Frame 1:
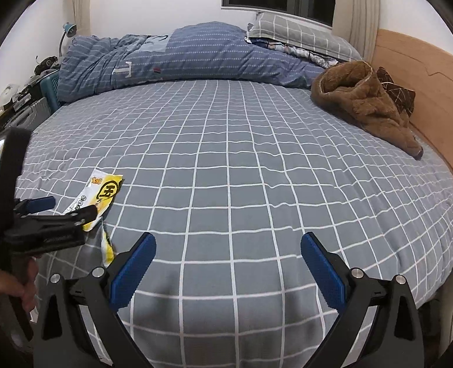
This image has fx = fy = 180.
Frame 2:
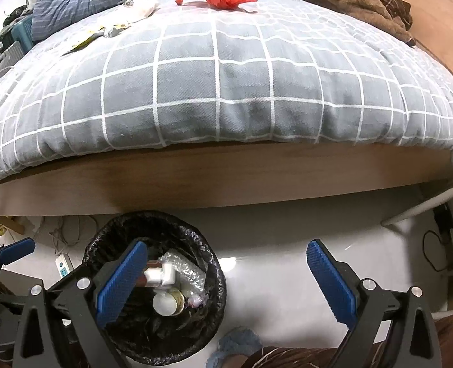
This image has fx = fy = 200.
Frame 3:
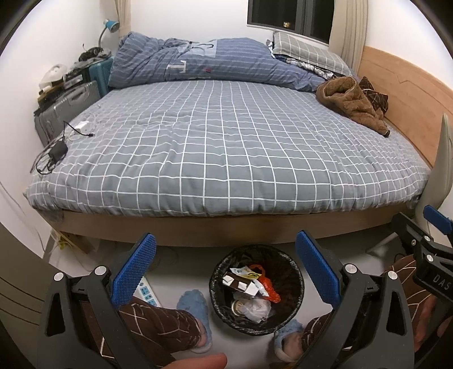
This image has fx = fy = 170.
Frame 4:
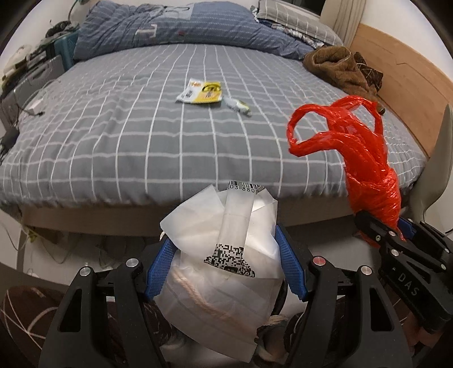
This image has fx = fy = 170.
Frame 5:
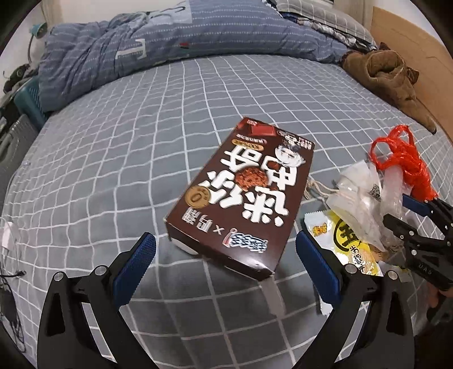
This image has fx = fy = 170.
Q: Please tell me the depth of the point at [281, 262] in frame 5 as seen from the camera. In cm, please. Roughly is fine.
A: 15 centimeters
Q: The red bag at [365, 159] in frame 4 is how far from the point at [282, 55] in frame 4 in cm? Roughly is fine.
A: 104 centimeters
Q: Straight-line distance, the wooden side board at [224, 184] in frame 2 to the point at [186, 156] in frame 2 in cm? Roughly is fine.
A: 8 centimeters
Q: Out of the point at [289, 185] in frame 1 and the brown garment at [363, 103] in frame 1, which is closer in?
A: The point at [289, 185] in frame 1
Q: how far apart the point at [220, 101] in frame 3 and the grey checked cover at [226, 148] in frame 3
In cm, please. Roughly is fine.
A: 35 centimeters
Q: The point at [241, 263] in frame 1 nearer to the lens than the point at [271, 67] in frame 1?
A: Yes
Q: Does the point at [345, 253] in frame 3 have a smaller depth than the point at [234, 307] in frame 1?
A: No
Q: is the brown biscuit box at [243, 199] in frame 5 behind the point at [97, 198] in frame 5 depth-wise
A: No
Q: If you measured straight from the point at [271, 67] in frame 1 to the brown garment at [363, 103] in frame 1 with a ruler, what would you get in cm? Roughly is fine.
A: 45 centimeters
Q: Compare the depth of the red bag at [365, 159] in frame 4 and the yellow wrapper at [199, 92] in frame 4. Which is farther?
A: The yellow wrapper
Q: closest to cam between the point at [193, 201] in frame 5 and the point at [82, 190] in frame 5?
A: The point at [193, 201] in frame 5
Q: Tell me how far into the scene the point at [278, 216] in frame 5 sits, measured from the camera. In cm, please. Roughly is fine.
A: 13 centimeters
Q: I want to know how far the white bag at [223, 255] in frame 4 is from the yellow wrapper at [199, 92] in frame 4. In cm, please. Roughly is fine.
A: 35 centimeters
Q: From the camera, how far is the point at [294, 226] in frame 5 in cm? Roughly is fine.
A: 17 centimeters
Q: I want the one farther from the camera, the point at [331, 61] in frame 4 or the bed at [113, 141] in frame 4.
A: The point at [331, 61] in frame 4
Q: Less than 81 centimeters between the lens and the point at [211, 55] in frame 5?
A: Yes
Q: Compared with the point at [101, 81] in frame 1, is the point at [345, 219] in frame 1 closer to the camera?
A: Yes
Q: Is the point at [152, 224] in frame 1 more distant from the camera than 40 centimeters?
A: No
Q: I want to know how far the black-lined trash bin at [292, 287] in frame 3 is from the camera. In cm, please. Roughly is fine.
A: 47 centimeters
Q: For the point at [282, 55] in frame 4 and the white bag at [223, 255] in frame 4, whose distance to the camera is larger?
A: The point at [282, 55] in frame 4
